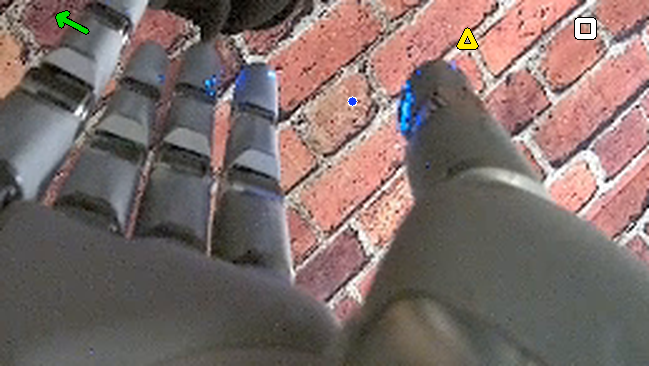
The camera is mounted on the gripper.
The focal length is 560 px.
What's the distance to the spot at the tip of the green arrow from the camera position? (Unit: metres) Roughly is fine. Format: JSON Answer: {"estimate_m": 0.55}
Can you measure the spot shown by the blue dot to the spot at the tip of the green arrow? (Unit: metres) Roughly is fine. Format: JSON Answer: {"estimate_m": 0.35}
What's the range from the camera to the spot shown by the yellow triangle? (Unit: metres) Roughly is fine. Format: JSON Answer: {"estimate_m": 0.71}
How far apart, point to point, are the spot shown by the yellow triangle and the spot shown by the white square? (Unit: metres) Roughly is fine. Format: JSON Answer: {"estimate_m": 0.17}
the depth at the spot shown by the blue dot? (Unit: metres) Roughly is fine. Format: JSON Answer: {"estimate_m": 0.67}
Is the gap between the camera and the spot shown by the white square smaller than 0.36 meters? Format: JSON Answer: {"estimate": false}
